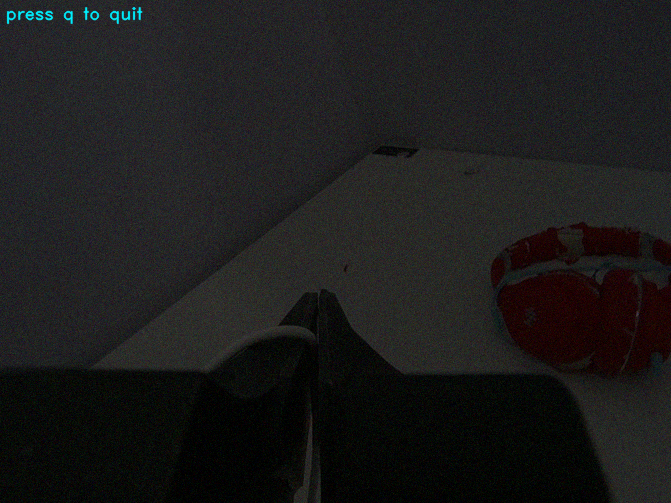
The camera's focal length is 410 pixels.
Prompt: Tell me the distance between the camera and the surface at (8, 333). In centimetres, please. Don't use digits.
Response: Sixty centimetres

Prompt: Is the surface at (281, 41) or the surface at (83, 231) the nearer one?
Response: The surface at (83, 231)

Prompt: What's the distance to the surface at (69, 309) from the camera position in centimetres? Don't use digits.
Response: Sixty-four centimetres

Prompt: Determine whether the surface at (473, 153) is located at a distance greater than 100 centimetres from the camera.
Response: No

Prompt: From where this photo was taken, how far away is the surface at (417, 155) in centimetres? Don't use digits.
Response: Seventy-nine centimetres

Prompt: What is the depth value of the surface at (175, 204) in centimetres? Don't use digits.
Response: Sixty-nine centimetres

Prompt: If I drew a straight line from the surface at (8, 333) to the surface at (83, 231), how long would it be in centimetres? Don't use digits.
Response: Eighteen centimetres

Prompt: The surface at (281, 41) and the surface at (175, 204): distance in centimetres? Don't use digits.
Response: Thirty-four centimetres

